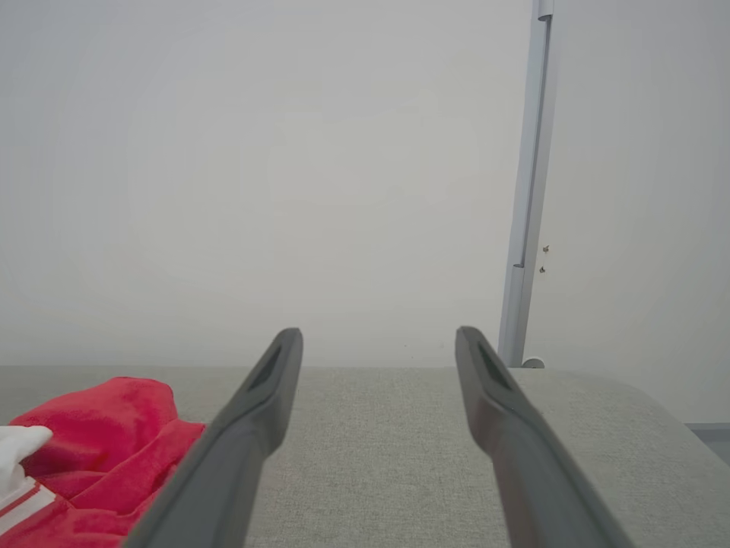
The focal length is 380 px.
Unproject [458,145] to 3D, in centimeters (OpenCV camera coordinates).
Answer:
(14.9, -20.3, 59.2)

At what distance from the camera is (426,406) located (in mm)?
419

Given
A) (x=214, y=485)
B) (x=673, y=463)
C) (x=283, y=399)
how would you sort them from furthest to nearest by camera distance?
(x=673, y=463), (x=283, y=399), (x=214, y=485)

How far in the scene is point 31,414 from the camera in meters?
0.282

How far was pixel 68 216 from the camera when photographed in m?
0.617

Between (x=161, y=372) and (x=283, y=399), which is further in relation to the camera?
(x=161, y=372)

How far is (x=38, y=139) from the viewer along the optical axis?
582 mm

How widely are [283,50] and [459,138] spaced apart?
0.298 meters

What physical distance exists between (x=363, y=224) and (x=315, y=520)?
17.22 inches

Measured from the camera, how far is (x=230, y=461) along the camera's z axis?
73mm

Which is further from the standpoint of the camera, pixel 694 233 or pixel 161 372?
pixel 694 233

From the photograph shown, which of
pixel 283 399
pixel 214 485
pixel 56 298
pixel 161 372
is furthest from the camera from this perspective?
pixel 56 298

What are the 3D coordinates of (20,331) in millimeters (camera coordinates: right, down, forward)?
(-630, 105, 674)

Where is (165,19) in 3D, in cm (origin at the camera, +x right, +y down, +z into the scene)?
(-29.3, -37.4, 54.1)

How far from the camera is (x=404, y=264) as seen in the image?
0.645 meters

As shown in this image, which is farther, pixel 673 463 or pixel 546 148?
pixel 546 148

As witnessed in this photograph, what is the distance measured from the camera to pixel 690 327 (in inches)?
27.68

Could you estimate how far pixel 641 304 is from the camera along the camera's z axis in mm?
695

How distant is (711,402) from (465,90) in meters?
0.785

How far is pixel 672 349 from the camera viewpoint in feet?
2.357

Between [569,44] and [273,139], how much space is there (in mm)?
487

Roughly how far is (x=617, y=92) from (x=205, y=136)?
0.664 m

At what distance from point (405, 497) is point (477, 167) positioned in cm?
48.6
